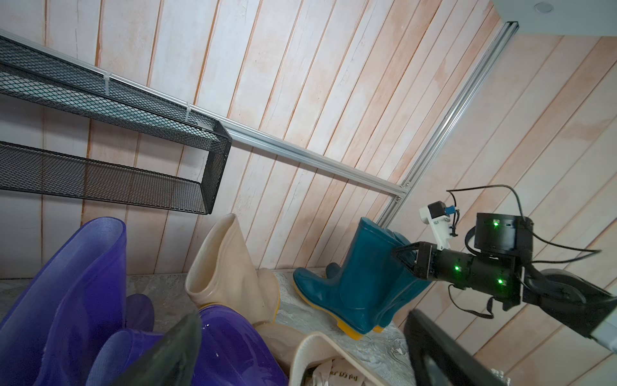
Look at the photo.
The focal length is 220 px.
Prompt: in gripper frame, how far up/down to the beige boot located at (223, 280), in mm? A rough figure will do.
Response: Down 152 millimeters.

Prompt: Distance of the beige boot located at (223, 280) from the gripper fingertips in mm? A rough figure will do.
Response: Approximately 251 millimeters.

